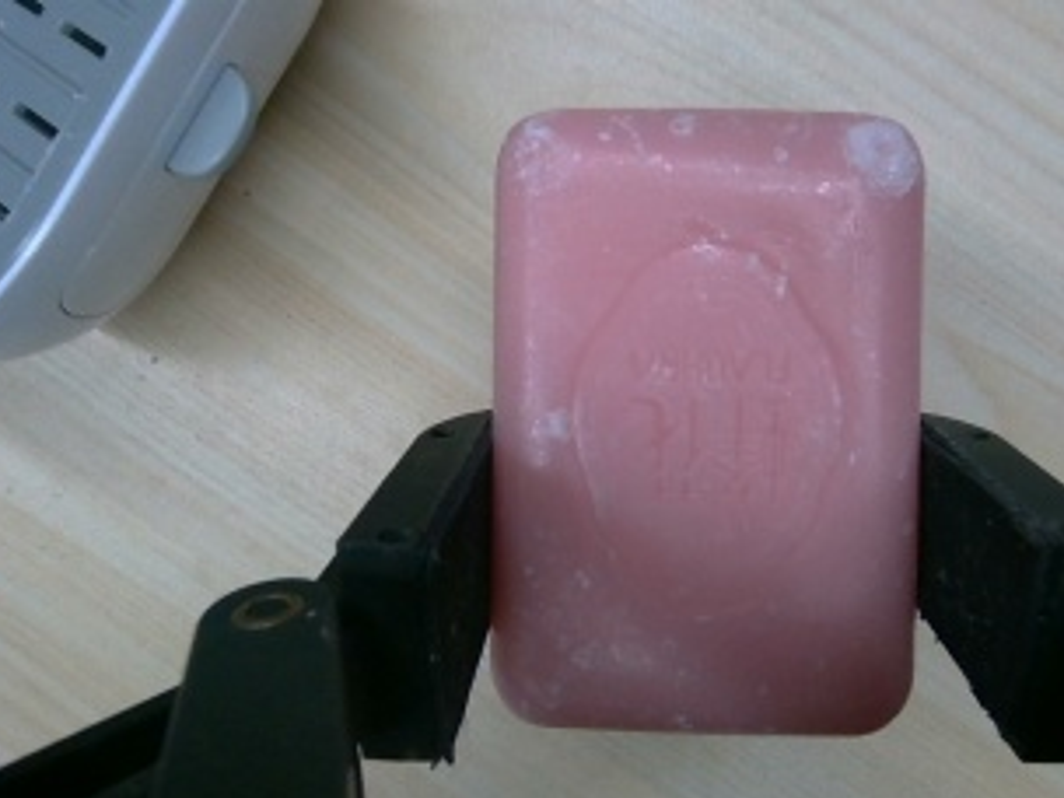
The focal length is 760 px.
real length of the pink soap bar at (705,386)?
Roughly 70 millimetres
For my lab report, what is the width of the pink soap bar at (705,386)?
Roughly 48 millimetres
